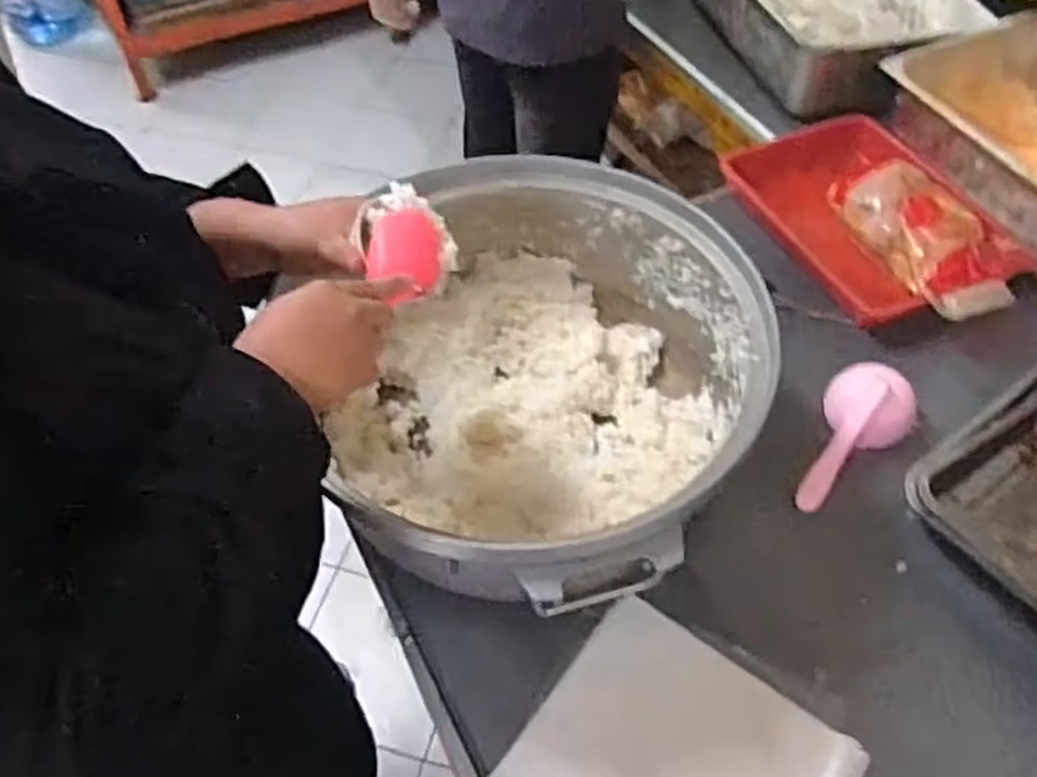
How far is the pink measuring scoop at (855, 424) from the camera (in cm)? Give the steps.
Edges: (794, 500), (917, 397)
Physical size ≈ 17.1 cm
Apparent size = √((917 - 794)² + (500 - 397)²) = 160 px
Focal length ≈ 850 px
Distance from the camera = focal length · physical size / apparent size = 850 · 17.1 / 160 = 90.8 cm
